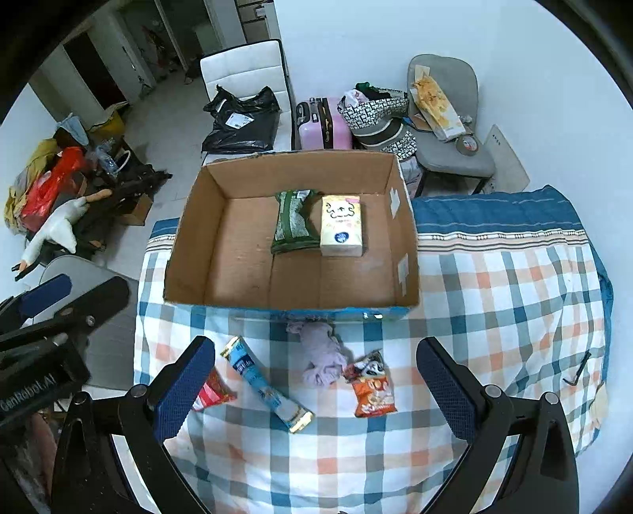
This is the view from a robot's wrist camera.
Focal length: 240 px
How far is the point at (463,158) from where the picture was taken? 83.5 cm from the camera.
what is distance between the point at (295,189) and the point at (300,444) The distance is about 42.6 cm.
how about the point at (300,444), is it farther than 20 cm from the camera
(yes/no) Yes
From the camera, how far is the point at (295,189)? Around 43.5 cm.
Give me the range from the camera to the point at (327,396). It's 31.7 cm away.
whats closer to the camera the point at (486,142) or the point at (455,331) Going with the point at (455,331).
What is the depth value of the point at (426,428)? The depth is 28.3 cm.
